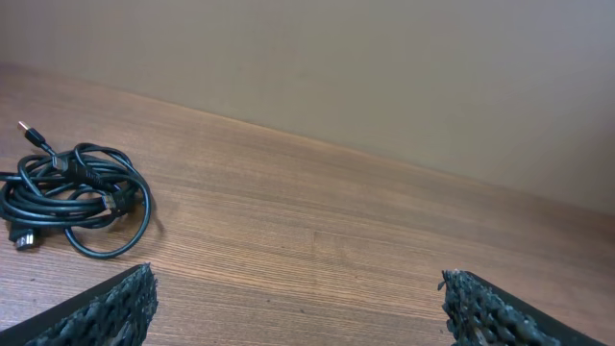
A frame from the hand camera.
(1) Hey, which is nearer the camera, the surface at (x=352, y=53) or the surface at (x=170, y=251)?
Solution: the surface at (x=170, y=251)
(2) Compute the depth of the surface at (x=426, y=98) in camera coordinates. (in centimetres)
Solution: roughly 60.4 cm
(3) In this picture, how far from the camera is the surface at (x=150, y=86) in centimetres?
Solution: roughly 58.1 cm
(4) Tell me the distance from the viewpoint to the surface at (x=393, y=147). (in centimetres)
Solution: roughly 65.6 cm
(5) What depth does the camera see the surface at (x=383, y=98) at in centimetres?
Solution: roughly 60.3 cm
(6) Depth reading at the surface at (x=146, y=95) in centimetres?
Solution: roughly 58.8 cm
